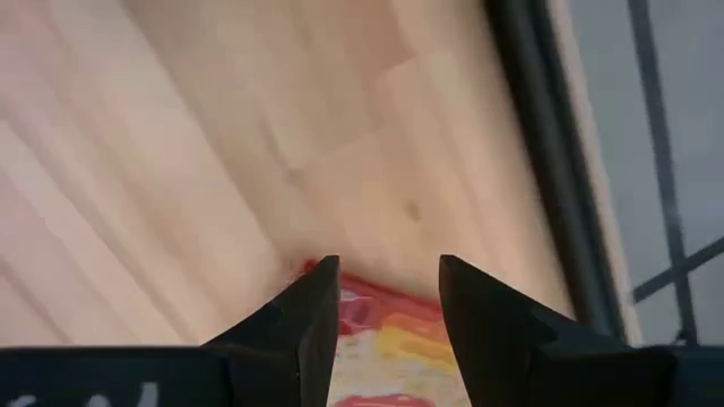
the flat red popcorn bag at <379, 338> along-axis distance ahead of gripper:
4.3 cm.
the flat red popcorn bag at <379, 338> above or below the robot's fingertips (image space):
Below.
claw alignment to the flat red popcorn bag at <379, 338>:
Left by 0.2 cm and down by 6.3 cm.
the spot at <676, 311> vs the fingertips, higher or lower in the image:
Lower.
